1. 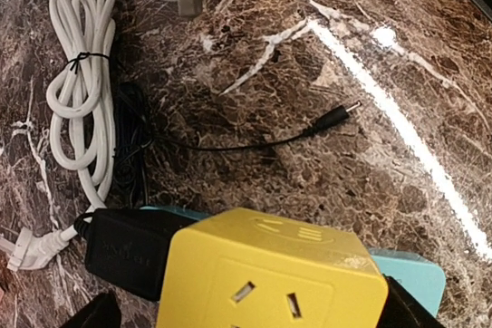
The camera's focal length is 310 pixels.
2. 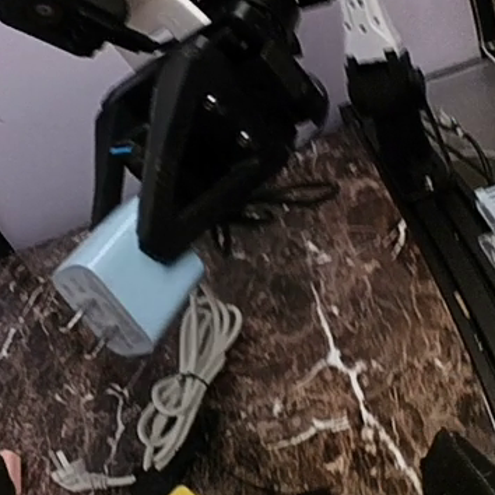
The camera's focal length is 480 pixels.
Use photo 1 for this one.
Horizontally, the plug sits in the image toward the left.
